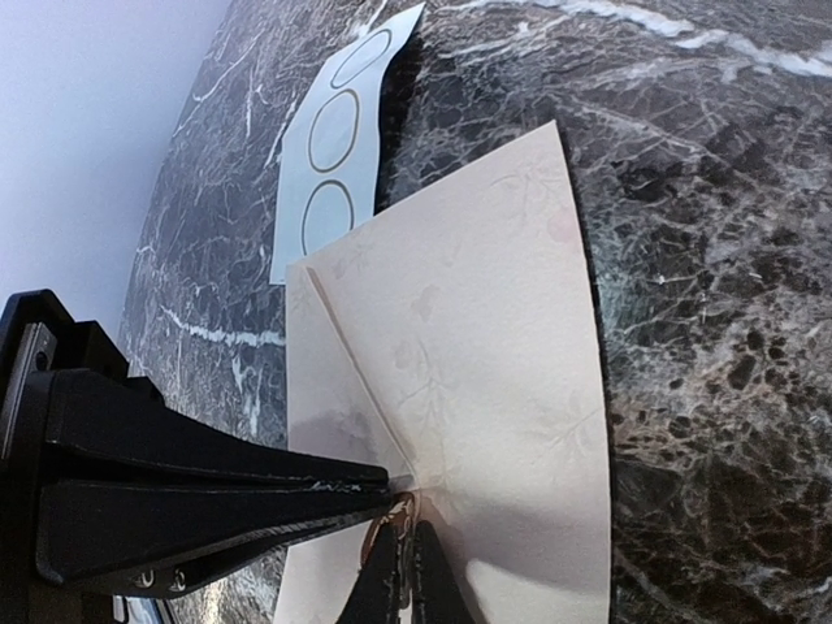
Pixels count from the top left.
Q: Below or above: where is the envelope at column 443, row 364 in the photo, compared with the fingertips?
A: Above.
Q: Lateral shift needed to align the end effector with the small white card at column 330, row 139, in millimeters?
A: 26 mm left.
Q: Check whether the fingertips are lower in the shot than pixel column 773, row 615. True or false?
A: False.
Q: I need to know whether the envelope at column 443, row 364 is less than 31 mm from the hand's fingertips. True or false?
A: False.
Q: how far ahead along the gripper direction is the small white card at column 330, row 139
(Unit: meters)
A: Around 0.097 m.
